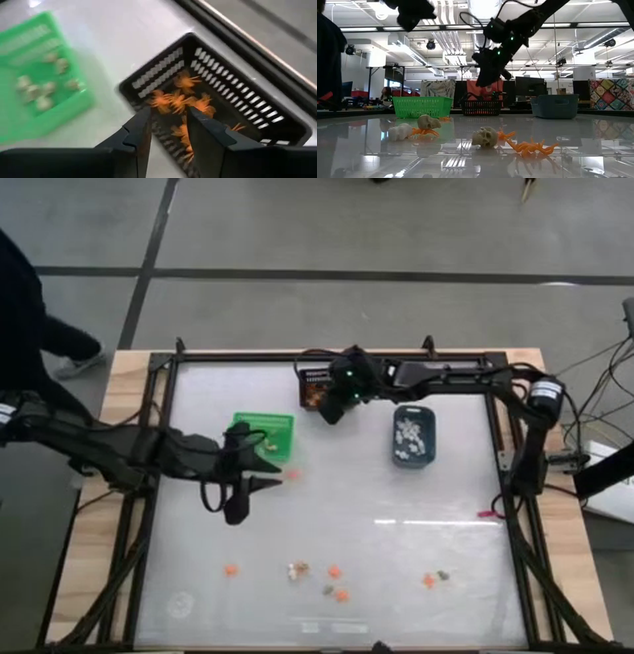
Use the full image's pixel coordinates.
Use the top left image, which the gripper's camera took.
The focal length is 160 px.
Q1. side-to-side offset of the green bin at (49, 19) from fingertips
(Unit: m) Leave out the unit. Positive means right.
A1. -0.164

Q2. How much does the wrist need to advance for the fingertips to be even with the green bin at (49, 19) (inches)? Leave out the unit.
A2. 5.9

